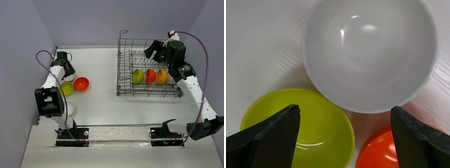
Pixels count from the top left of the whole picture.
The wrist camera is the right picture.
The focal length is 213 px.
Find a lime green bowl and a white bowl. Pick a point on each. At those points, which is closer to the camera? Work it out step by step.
Lime green bowl: at (309, 137), depth ≈ 25.7 cm
White bowl: at (369, 42), depth ≈ 22.2 cm
Depths: 22.2 < 25.7
Closer to the camera: white bowl
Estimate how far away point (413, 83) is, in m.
0.195
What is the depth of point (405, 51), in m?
0.210
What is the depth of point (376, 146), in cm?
24.4
